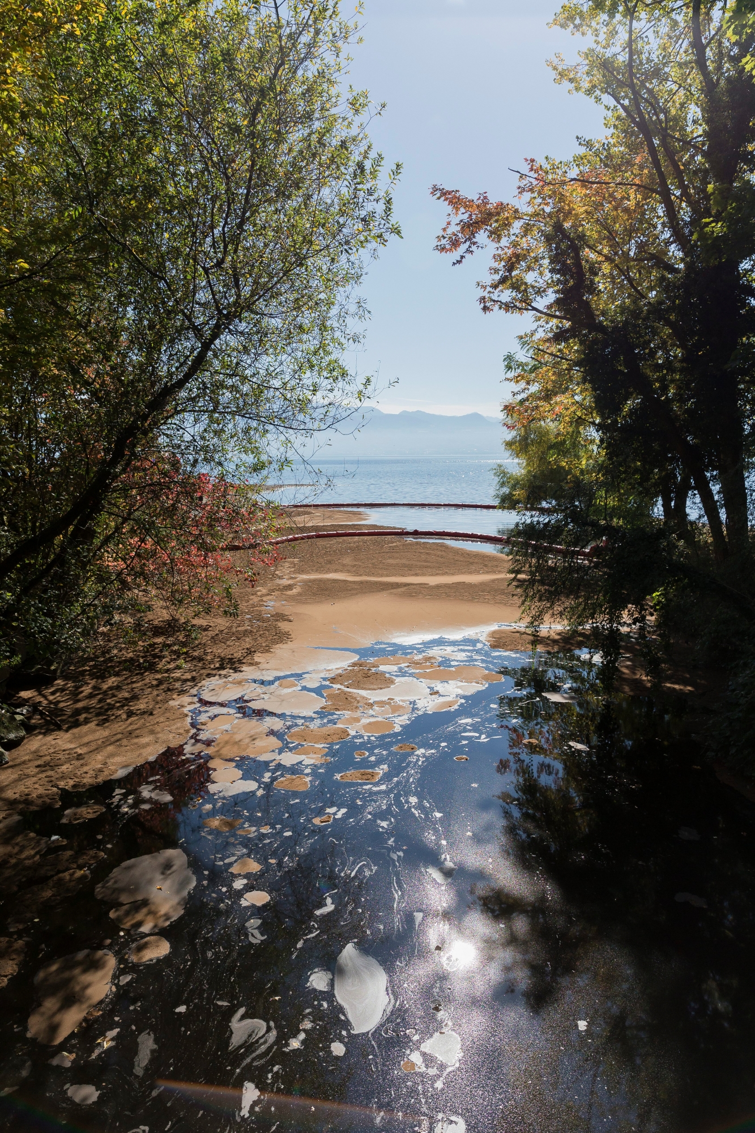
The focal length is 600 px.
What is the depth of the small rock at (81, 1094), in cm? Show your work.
Opposite edges: (66, 1094), (99, 1094)
Actual size ≈ 13.5 cm
Size in pixels = 99 − 66 = 33 px
Distance = focal length × actual size / size in pixels = 600 × 13.5 / 33 = 245.5 cm
